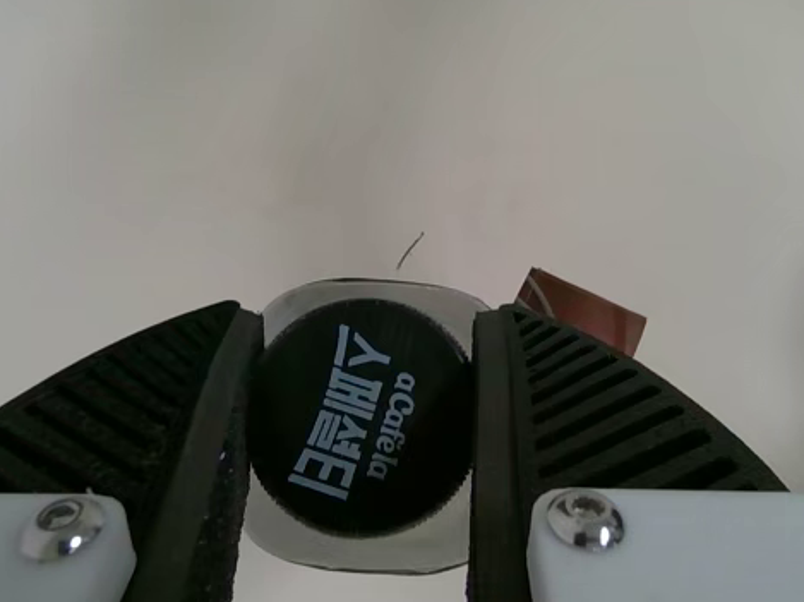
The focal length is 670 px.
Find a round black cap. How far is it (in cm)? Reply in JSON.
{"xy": [359, 414], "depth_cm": 10.7}
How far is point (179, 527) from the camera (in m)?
0.074
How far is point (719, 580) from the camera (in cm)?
6.1
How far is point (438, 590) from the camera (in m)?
0.278
